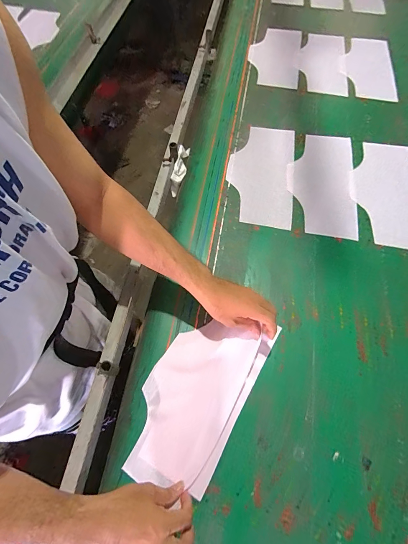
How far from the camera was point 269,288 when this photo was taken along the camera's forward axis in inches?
23.25

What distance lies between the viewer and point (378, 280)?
23.36 inches

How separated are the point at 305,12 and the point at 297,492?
59.83 inches

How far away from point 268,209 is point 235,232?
0.329 ft

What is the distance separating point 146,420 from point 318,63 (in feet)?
3.723

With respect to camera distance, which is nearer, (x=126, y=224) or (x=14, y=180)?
(x=14, y=180)

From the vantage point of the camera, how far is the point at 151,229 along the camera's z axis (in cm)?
46.0

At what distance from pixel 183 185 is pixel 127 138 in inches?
63.17

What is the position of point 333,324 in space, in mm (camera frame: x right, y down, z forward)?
(257, 105, 558)

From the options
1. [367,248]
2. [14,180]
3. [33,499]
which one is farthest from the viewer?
[367,248]

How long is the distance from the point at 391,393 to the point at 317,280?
0.240 m

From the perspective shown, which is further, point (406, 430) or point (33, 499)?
point (406, 430)

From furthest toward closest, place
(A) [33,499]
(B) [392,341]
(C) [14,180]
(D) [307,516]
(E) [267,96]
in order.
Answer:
1. (E) [267,96]
2. (B) [392,341]
3. (D) [307,516]
4. (A) [33,499]
5. (C) [14,180]

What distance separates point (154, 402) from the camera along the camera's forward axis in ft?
1.630

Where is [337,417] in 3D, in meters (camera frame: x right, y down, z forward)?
(0.232, 0.254, 0.490)

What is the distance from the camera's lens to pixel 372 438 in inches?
18.60

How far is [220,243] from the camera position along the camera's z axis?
0.636 meters

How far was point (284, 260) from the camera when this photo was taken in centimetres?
61.5

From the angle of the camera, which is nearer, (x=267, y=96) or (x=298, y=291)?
(x=298, y=291)

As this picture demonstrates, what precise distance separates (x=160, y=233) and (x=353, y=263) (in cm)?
42.6

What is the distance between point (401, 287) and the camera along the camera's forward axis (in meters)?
0.584

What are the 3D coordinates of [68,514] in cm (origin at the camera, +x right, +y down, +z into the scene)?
(-16.9, 30.3, 35.1)

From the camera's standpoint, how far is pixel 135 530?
0.362m
